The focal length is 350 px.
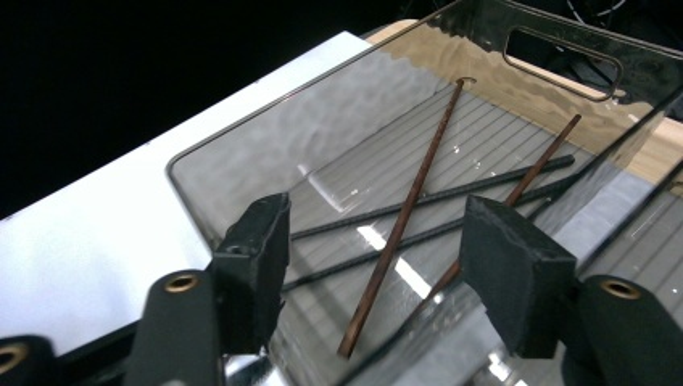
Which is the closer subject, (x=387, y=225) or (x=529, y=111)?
(x=387, y=225)

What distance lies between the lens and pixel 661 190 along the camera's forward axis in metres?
0.219

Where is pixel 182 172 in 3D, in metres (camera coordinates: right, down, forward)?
(-0.093, -0.012, 0.204)

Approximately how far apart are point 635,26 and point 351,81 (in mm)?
1582

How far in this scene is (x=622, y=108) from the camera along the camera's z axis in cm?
22.5

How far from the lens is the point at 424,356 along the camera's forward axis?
0.603 feet

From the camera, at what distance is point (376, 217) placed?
0.243 metres

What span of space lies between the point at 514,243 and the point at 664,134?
0.255 meters

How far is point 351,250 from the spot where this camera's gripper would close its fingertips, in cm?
12.2

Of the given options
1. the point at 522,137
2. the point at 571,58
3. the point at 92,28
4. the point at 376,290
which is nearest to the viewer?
the point at 376,290

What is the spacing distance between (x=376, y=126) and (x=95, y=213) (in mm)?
244

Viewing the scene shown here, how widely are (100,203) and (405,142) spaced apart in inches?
10.28

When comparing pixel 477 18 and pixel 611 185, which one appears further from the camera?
pixel 477 18

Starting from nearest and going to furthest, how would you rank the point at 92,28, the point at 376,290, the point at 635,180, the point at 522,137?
1. the point at 376,290
2. the point at 635,180
3. the point at 522,137
4. the point at 92,28

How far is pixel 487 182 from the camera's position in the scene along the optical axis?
0.798 feet

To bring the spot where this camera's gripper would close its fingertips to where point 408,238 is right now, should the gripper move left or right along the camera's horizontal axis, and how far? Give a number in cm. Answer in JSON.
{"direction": "right", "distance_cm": 3.4}

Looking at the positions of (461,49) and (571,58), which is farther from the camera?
(571,58)

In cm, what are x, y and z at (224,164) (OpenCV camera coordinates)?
(-7.5, -1.8, 22.4)

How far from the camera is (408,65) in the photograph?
0.891ft

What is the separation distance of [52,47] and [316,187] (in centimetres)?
53.2

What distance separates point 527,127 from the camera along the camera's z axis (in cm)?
27.2

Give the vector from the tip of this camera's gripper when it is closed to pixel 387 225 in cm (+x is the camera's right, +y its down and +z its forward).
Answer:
(2.2, 1.6, 12.5)

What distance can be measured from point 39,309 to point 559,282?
0.314 m

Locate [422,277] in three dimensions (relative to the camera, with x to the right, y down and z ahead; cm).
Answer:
(4.9, 5.1, 21.2)

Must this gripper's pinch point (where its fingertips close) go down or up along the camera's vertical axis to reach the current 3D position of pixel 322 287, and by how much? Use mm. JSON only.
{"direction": "down", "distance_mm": 52}

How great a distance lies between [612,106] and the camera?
23.0cm

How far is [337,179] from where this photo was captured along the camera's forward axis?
0.270m
